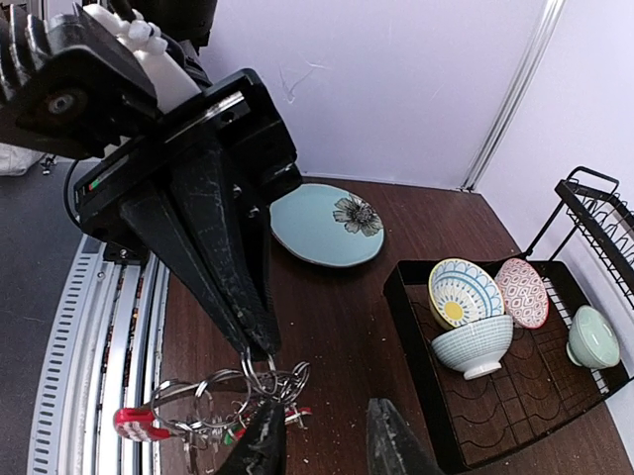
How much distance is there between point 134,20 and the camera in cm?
7.7

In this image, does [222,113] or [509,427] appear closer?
[222,113]

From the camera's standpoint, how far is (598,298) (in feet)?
1.55

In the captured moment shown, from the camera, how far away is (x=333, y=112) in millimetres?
659

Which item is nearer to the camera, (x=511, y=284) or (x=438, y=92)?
(x=511, y=284)

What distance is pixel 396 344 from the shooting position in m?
0.43

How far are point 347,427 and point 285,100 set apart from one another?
1.867 ft

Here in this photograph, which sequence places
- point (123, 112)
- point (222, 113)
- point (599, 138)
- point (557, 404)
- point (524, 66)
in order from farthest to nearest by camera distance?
point (524, 66) → point (599, 138) → point (557, 404) → point (222, 113) → point (123, 112)

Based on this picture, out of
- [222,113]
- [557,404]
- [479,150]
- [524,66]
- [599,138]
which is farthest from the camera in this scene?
[479,150]

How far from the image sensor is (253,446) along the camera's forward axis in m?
0.07

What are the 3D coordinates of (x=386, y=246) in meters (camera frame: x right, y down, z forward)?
(0.112, 0.022, 0.569)

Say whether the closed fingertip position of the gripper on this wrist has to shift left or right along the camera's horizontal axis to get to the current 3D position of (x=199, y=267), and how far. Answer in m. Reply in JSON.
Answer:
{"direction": "left", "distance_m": 0.044}

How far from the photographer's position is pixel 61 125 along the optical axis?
0.226 ft

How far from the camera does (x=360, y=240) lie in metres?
0.55

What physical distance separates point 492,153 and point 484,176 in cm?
6.5

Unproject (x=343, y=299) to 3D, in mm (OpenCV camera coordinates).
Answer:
(31, 93, 469)

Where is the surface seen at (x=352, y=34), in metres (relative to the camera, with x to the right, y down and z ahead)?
(0.057, -0.375, 0.552)

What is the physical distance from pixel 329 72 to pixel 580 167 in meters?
0.47

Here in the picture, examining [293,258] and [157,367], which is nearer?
[157,367]

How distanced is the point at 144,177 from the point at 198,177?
0.077 ft

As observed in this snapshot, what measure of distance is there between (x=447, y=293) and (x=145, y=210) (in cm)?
44.7

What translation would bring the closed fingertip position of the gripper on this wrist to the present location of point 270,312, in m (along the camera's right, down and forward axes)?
(-0.022, -0.024, 0.038)

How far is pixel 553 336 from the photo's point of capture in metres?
0.47

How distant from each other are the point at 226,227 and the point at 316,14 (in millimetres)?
566

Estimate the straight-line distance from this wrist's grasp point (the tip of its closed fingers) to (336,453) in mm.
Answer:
287

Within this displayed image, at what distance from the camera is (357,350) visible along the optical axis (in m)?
0.41

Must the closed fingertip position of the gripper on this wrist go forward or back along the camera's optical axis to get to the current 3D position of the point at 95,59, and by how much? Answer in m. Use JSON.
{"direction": "back", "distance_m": 0.035}
